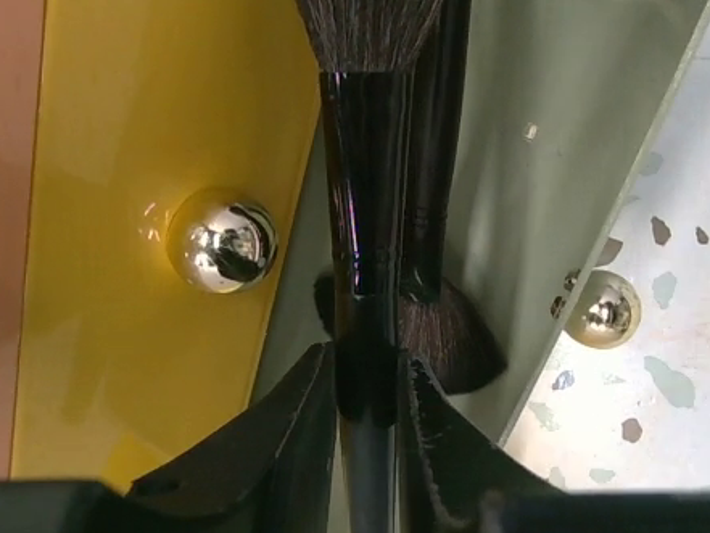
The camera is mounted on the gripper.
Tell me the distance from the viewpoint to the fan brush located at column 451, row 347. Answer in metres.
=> Depth: 0.222 m.
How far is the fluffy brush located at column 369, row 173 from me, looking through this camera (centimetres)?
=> It's about 12.3 cm away.
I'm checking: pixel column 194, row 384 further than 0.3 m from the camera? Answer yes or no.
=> no
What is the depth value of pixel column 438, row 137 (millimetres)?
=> Somewhere near 179 mm.
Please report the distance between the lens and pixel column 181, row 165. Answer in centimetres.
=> Pixel column 181, row 165 sits about 12.7 cm away.
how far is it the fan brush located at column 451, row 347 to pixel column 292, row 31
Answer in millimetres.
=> Roughly 125 mm.
